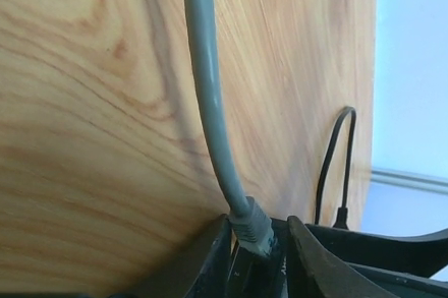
> Estimate the distance from the fingertips to the plug at [252, 228]. (in cm) Just the number.
0.8
